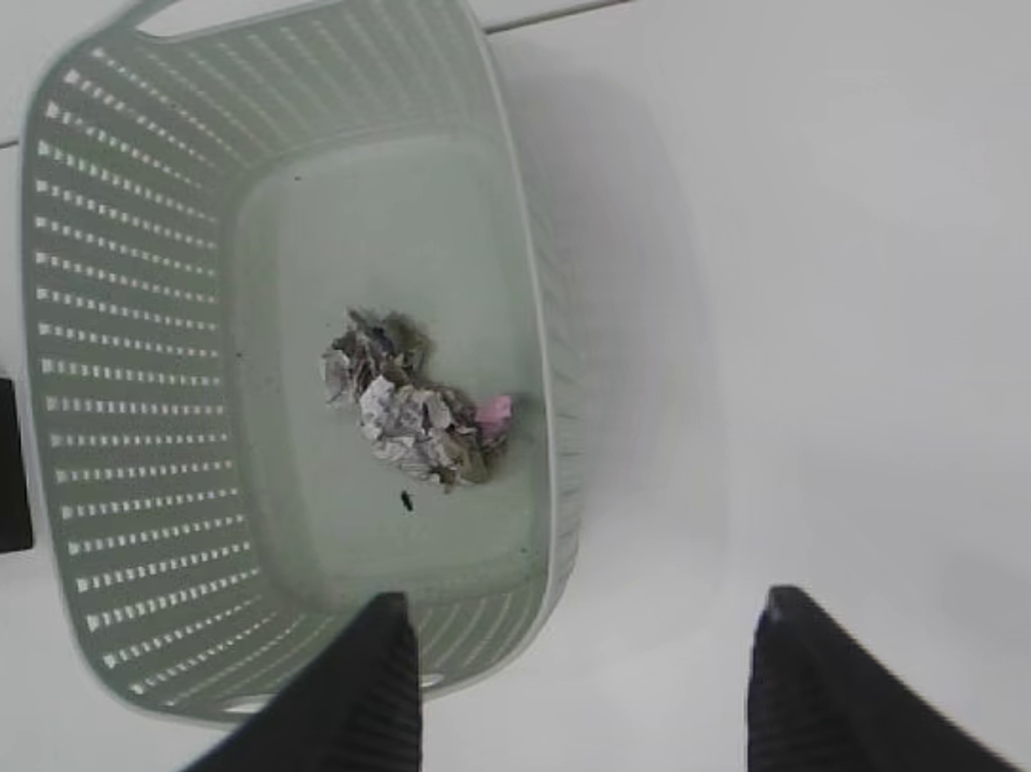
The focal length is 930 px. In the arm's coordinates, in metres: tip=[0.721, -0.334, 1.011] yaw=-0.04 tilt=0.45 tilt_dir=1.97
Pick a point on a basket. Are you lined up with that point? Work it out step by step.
Basket: at (244, 181)
Where the gripper would land: (689, 479)
Offset right in the picture ≈ -0.172 m
Offset up in the picture ≈ 0.113 m
Picture right, in the arm's axes = (cos(yaw), sin(yaw)) = (cos(-0.04), sin(-0.04)) = (0.999, -0.040)
Picture up, in the arm's axes = (-sin(yaw), cos(yaw)) = (0.040, 0.999)
Move = offset right × picture right + offset up × picture up = -0.172 × (0.999, -0.040) + 0.113 × (0.040, 0.999) = (-0.167, 0.120) m
New position = tip + move = (0.721, -0.334) + (-0.167, 0.120) = (0.554, -0.214) m
Length of the move = √((-0.167)² + 0.120²) = 0.206 m
Lined up (within 0.02 m)? 0.206 ≥ 0.02, so no
